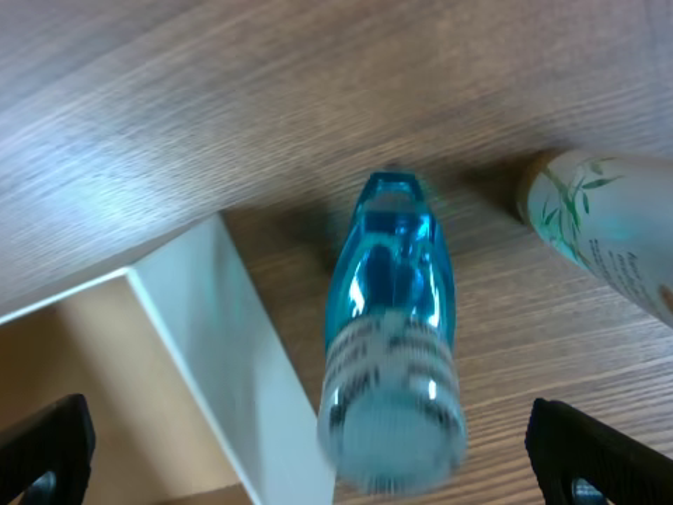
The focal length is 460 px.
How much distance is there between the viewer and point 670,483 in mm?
63

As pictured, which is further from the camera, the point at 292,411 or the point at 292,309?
the point at 292,309

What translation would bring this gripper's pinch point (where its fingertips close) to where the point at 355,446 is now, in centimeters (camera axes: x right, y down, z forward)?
(0.7, 0.6, 0.1)

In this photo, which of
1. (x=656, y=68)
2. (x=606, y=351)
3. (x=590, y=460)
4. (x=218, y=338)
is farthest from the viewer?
(x=606, y=351)

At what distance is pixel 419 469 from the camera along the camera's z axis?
3.79 inches

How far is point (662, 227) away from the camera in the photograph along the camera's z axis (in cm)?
12.0

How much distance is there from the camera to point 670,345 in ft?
0.861

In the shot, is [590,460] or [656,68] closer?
[590,460]

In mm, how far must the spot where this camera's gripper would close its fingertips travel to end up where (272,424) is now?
142

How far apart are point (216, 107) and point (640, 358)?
0.280m

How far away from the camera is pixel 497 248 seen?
256 millimetres

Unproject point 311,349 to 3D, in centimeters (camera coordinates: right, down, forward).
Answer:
(-1.6, 6.1, 28.5)

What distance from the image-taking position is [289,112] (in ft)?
0.805

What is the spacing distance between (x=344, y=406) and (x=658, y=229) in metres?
0.095

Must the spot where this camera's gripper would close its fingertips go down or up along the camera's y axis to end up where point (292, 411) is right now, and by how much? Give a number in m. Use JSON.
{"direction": "down", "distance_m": 0.056}

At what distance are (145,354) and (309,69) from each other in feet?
0.678

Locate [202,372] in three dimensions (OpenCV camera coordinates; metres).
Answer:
(-0.053, 0.048, 0.179)

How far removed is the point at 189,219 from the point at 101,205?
5.7 cm

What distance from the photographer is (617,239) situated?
14.0 cm

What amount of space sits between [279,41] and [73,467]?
21.5cm

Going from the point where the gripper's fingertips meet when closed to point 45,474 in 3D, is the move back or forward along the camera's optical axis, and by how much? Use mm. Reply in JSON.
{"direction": "back", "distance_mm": 19}

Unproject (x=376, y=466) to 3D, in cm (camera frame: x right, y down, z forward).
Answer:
(0.8, 4.5, 9.7)

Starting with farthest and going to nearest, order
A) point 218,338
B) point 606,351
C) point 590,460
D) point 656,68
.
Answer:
point 606,351 > point 656,68 > point 218,338 > point 590,460

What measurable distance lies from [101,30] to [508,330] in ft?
0.934

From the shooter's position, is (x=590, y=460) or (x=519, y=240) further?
(x=519, y=240)

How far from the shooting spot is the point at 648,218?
0.127 meters

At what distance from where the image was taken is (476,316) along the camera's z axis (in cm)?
26.9
